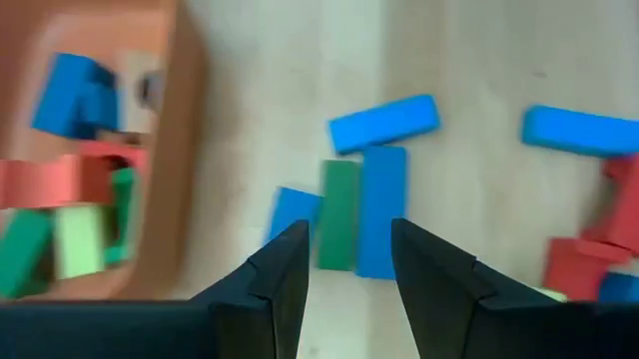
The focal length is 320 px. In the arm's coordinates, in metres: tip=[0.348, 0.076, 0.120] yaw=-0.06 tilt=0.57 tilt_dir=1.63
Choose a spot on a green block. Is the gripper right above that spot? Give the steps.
Green block: pixel (337, 214)
Going straight down, the gripper lands at: (350, 245)
Offset right in the image ~ -0.008 m
Offset up in the image ~ 0.021 m
Image right, in the arm's axes = (cos(yaw), sin(yaw)) = (cos(-0.06), sin(-0.06)) = (0.998, -0.060)
Image up, in the arm's axes = (-sin(yaw), cos(yaw)) = (0.060, 0.998)
Move = offset right * image right + offset up * image up = -0.008 * (0.998, -0.060) + 0.021 * (0.060, 0.998) = (-0.007, 0.021) m
Goal = tip + move = (0.348, 0.076) + (-0.007, 0.021) = (0.341, 0.097) m
Length of the move = sqrt((-0.007)**2 + 0.021**2) = 0.022 m
Lined up (within 0.02 m)? 0.022 >= 0.02, so no
